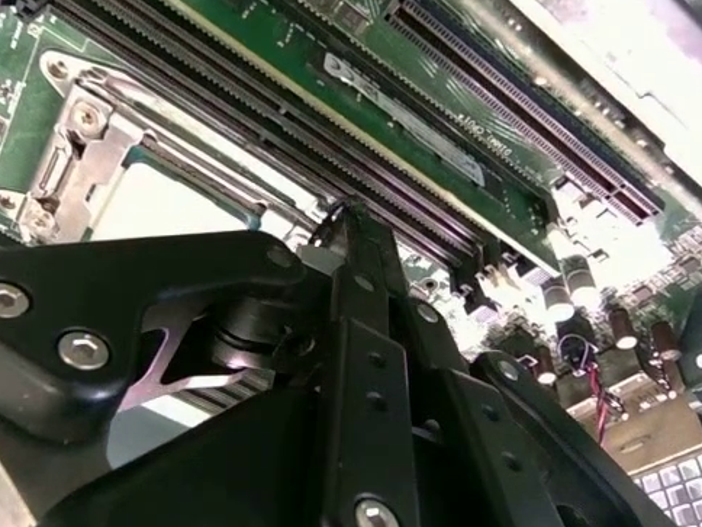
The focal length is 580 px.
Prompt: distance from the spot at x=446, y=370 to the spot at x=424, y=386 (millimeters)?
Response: Best guess: 5 mm.

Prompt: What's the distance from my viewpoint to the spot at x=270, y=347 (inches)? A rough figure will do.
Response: Depth: 4 in.

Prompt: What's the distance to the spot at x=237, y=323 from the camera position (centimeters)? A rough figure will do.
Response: 11 cm from the camera.

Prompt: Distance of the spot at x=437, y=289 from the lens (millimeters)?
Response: It's roughly 194 mm from the lens.

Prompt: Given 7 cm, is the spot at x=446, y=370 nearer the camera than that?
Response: no

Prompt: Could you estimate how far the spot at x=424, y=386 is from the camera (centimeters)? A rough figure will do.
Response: 10 cm from the camera.

